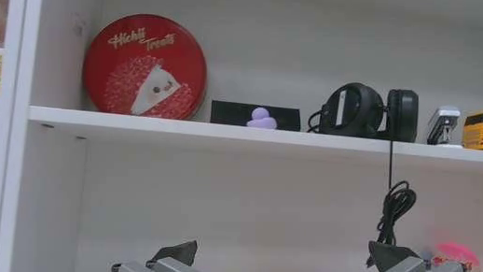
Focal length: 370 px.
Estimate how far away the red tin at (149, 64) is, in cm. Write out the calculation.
True size ≈ 21.5 cm
Edges: (84, 59), (206, 70)
Size in the image = sqrt((206 - 84)^2 + (70 - 59)^2) = 122 px
Distance = focal length * true size / size in the image = 370 * 21.5 / 122 = 65.2 cm
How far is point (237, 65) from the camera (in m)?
0.76
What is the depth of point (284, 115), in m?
0.67
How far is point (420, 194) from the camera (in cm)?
80.3
